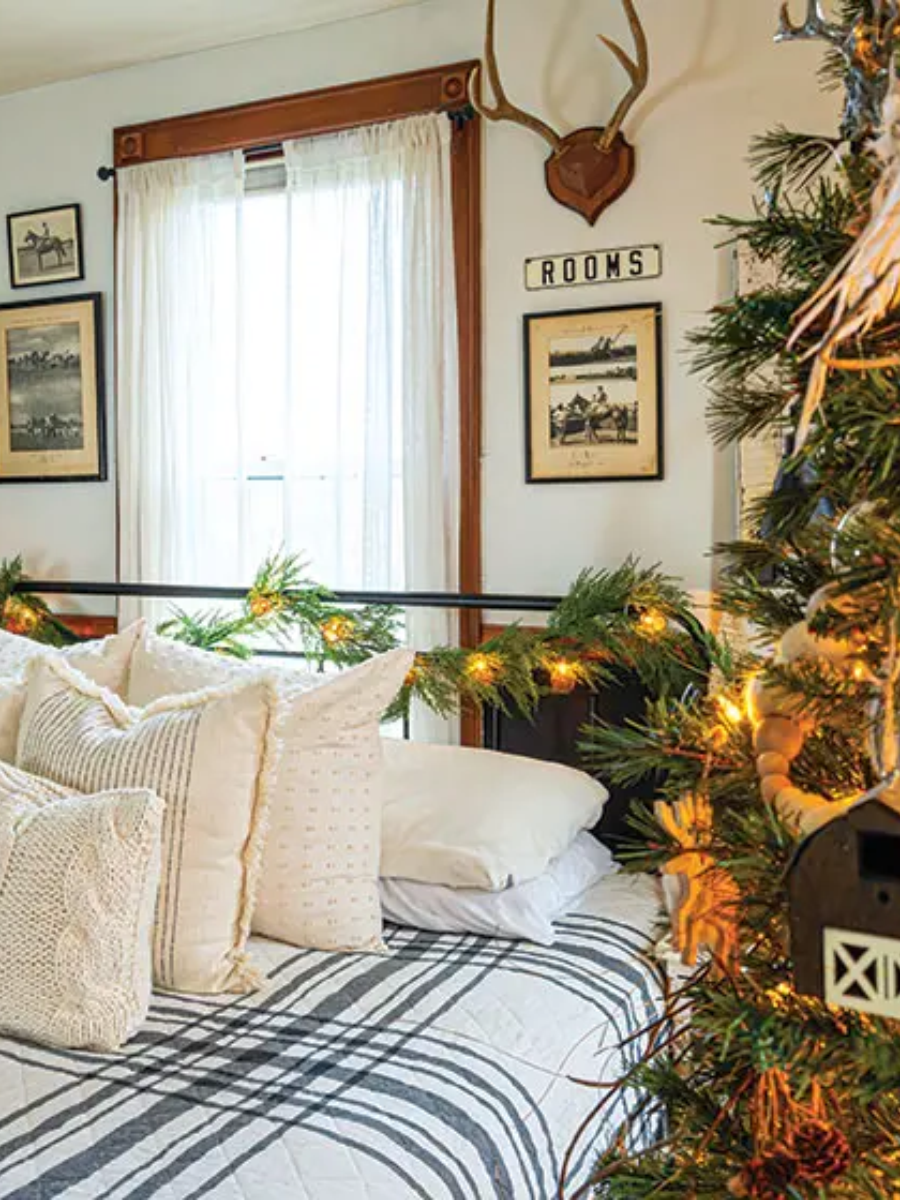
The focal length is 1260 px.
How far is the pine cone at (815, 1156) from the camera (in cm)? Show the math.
Opposite edges: (778, 1152), (852, 1152)
True span ≈ 4.8 cm
Span in pixels = 852 - 778 = 74 px
Depth = focal length × true span / span in pixels = 1260 × 4.8 / 74 = 81.7 cm
